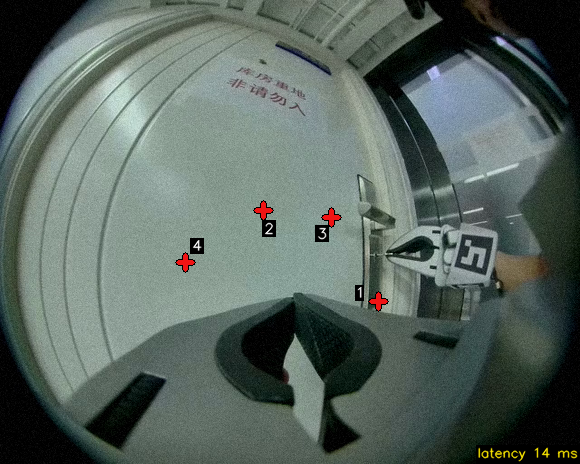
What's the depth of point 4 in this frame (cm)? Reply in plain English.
Point 4 sits about 13.0 centimeters away.
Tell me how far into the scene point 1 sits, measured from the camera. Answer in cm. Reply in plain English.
Maybe 27.7 centimeters.
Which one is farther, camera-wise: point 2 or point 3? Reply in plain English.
Point 3, I'd say.
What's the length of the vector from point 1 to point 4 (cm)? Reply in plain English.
They're about 38.6 centimeters apart.
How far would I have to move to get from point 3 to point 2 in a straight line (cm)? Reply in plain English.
Close to 12.7 centimeters.
